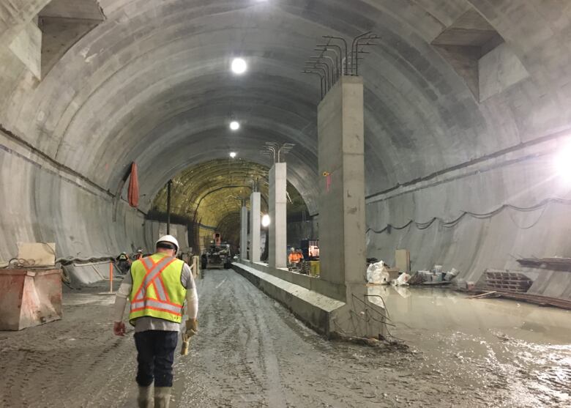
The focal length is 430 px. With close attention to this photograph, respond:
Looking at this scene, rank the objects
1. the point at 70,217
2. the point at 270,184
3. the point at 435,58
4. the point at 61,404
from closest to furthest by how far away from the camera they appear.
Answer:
the point at 61,404 < the point at 435,58 < the point at 70,217 < the point at 270,184

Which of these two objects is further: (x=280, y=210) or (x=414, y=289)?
(x=280, y=210)

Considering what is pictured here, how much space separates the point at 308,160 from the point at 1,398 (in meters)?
22.1

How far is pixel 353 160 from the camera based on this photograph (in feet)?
23.5

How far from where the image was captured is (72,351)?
569cm

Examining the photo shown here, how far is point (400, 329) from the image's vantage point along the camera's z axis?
7184 mm

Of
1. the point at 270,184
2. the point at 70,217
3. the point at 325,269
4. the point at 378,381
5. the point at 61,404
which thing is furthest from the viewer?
the point at 270,184

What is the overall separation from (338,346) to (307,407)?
2.47 meters

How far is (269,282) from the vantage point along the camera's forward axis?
13.8 meters

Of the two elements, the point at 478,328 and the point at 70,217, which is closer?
the point at 478,328

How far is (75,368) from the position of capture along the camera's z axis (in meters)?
4.89

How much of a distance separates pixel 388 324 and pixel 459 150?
9.42 m

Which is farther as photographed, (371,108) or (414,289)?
(371,108)

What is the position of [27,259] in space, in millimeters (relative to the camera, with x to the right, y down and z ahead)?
(-4463, 962, 7406)

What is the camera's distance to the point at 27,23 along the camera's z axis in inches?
312

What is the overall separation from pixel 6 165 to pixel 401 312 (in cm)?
993

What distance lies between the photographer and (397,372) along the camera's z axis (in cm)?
482

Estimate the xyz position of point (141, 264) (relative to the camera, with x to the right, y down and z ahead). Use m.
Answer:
(-1.13, 0.47, 3.37)

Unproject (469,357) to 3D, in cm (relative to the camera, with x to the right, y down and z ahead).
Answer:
(233, 195, 542)

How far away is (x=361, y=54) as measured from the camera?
1399 cm

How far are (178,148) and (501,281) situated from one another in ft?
58.1

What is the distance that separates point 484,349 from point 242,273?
19663 mm

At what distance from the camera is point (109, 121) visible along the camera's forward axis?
14.6 m
